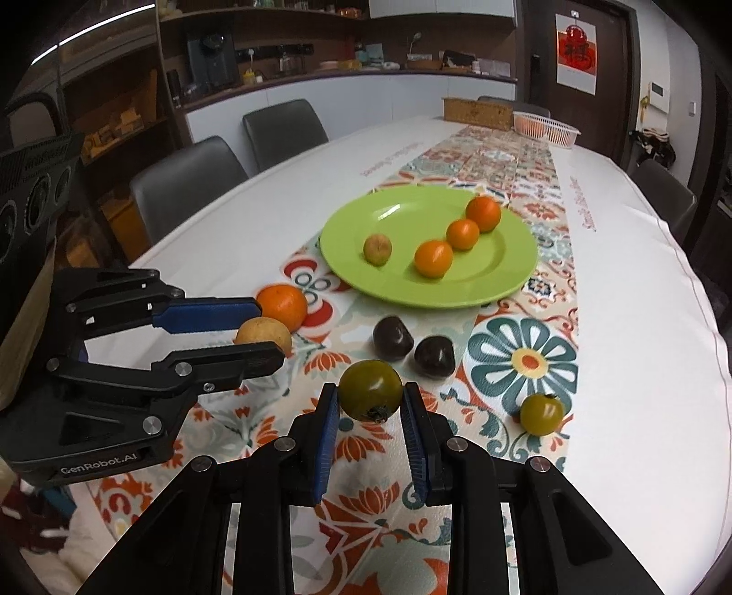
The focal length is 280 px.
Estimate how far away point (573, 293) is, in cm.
22.3
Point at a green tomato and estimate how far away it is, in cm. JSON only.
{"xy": [369, 389], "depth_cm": 10.9}
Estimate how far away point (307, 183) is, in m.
0.451
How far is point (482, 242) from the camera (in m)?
0.273
